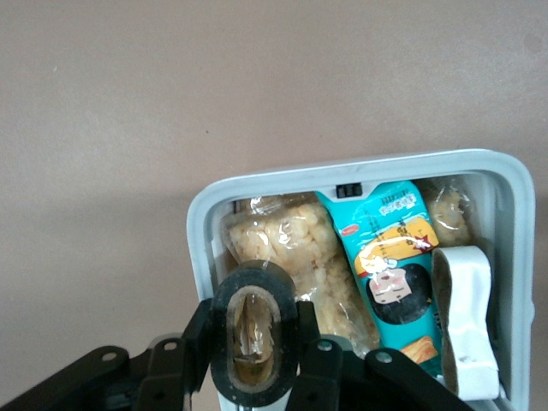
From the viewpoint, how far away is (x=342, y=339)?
13.8cm

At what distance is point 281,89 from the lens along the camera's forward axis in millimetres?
249

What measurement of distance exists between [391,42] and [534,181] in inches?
5.88

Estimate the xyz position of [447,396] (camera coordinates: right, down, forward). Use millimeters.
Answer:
(47, 52, 91)

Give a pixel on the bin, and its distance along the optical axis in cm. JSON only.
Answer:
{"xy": [199, 231], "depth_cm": 15.0}

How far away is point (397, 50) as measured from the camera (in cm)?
23.8

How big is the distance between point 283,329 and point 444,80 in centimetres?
21.2

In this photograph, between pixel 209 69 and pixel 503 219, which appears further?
pixel 209 69

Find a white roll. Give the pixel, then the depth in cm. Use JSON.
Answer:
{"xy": [466, 318], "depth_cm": 15.8}

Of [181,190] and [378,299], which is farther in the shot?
[181,190]

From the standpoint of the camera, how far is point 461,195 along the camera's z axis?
18.2 centimetres

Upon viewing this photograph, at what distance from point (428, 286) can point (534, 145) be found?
6.26 inches

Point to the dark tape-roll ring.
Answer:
(254, 276)

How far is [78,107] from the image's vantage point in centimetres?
26.3

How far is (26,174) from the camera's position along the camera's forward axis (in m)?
0.277

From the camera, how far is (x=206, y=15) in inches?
9.60

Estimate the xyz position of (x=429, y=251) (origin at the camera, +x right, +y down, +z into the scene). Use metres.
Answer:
(0.079, 0.022, 0.171)

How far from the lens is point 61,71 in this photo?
0.259 meters

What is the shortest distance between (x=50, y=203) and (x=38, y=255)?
50 mm

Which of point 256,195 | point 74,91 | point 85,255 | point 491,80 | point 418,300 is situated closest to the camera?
point 256,195
